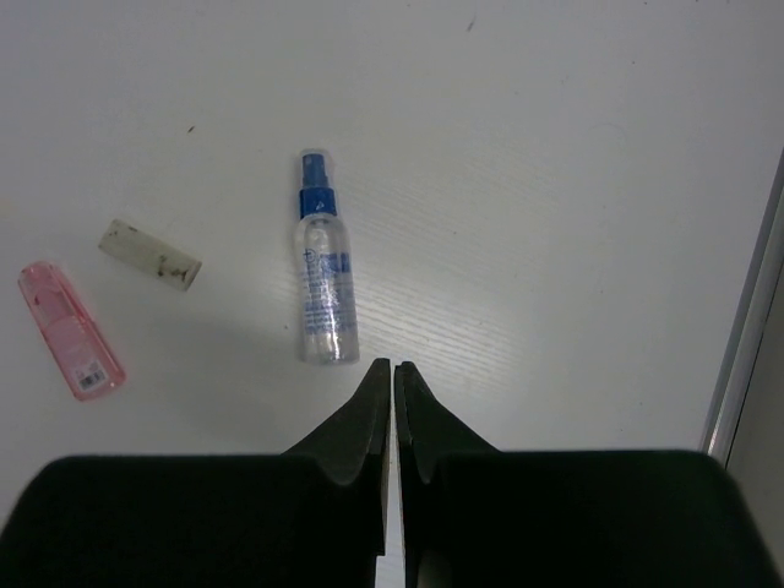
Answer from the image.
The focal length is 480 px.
### To slide the paler eraser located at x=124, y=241 until it touches the bottle located at x=331, y=336, which way, left or right, must the paler eraser be pushed as seen in the image?
right

### After mirroring the image horizontally, which of the two has the smaller x coordinate, the bottle located at x=331, y=336 or the paler eraser?
the bottle

